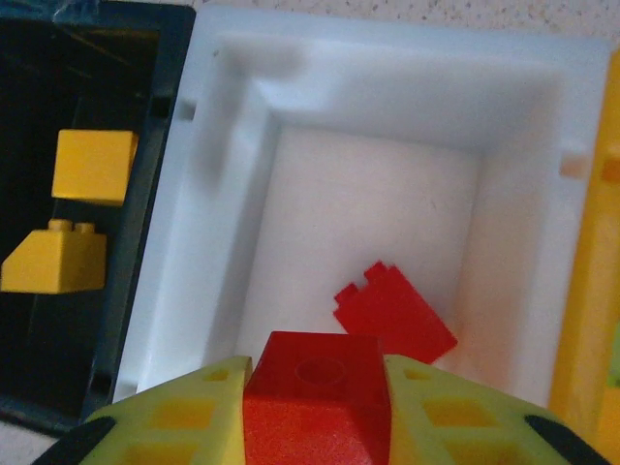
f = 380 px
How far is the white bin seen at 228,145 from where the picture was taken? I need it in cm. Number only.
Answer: 13.7
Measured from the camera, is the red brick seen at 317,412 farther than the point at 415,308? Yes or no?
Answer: No
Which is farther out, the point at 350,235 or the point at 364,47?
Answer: point at 350,235
